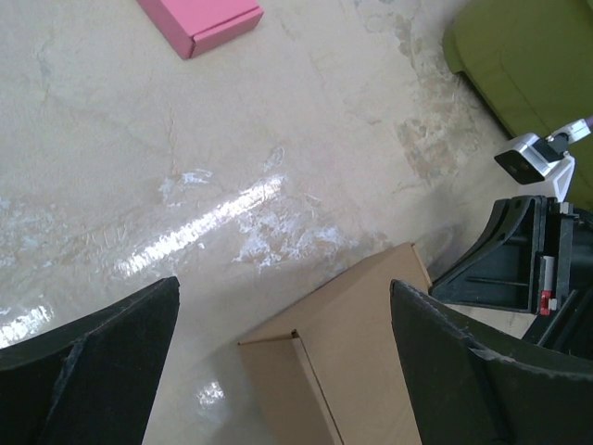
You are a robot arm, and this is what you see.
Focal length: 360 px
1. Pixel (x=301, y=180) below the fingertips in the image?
no
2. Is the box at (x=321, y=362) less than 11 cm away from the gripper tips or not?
yes
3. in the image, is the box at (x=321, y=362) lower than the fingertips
yes
